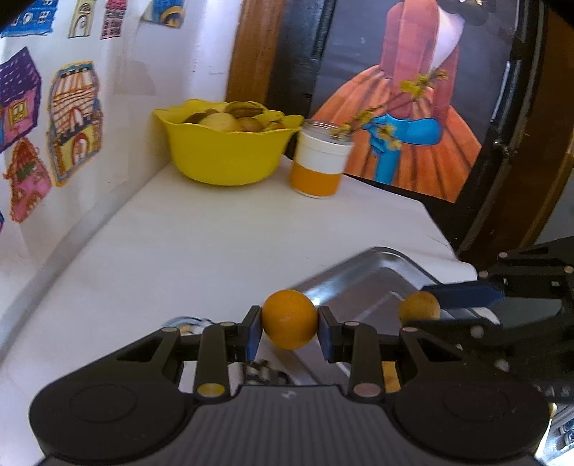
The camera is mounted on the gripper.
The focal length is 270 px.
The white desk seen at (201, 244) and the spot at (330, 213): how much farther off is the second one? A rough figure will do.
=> ~4 inches
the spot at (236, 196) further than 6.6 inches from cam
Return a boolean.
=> True
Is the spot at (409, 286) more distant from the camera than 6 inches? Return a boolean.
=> True
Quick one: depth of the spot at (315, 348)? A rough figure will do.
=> ~8 inches
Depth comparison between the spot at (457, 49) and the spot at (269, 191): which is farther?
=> The spot at (457, 49)
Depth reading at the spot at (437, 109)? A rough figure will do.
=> ~24 inches
